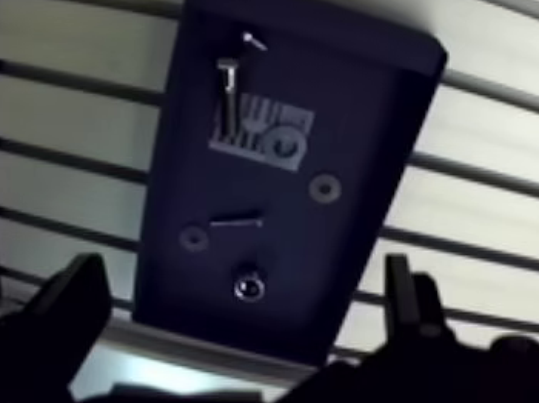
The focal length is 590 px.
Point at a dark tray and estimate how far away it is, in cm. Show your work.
Pixel: (338, 88)
Opposite edges: (158, 142), (388, 205)
Apparent size = √((388 − 158)² + (205 − 142)²) = 238 px
Physical size ≈ 12.7 cm
Distance from the camera = focal length × physical size ÷ apparent size = 590 × 12.7 ÷ 238 = 31.5 cm
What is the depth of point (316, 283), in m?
0.357
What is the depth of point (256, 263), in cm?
34.9
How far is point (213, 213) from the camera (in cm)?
33.2
